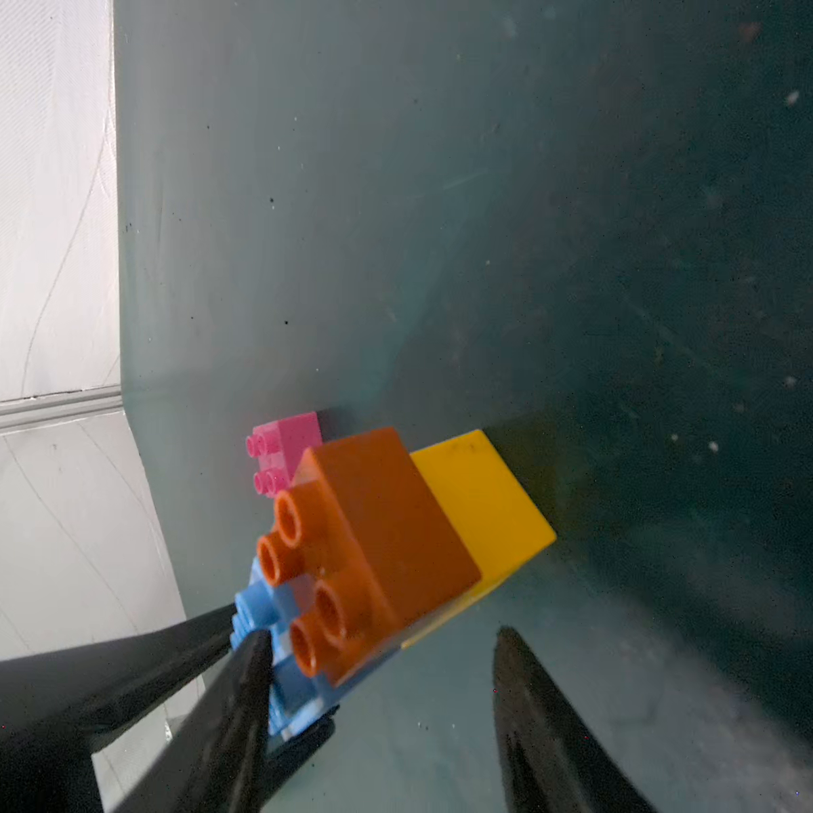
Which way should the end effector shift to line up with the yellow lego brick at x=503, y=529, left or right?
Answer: right
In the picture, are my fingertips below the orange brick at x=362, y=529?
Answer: yes
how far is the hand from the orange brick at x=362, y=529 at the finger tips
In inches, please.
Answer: about 1.3 inches
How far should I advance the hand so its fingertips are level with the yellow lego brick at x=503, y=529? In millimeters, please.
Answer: about 19 millimeters
